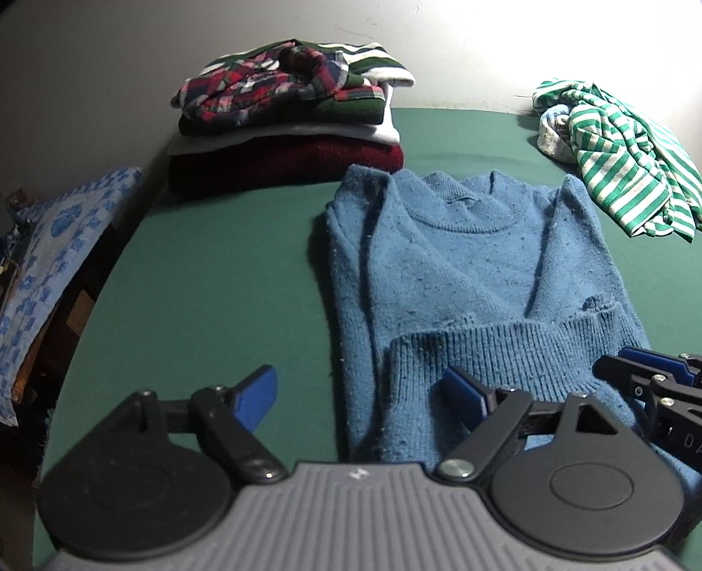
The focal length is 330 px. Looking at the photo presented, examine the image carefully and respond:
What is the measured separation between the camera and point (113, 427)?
0.067 meters

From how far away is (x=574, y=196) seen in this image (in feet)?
0.791

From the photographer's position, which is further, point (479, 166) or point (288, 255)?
point (479, 166)

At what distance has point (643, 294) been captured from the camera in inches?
8.60

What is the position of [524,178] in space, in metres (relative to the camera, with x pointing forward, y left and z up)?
(0.337, -0.202, 0.127)

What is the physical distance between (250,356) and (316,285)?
0.073m

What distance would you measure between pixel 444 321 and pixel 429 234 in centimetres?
10.7

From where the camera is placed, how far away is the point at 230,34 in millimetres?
381

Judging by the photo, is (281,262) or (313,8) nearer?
(281,262)

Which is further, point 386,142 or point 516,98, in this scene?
point 516,98

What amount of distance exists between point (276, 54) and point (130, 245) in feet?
0.929

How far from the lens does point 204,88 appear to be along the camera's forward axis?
0.855 ft

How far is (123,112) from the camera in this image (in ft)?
1.458

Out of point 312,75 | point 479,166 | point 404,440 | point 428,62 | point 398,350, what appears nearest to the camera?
point 404,440

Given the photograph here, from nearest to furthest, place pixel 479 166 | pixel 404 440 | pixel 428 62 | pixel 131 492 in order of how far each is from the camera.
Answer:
pixel 131 492
pixel 404 440
pixel 479 166
pixel 428 62

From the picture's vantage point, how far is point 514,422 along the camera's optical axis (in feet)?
0.247

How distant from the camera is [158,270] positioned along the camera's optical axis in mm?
277

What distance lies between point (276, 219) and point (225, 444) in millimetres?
264

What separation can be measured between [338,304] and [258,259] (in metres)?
0.094

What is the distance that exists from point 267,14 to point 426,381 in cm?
52.7

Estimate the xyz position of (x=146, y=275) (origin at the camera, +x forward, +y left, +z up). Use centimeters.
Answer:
(27.4, 19.6, 1.0)

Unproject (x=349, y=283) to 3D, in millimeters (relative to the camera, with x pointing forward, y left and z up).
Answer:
(224, 1, 1)

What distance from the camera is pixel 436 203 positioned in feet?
0.967
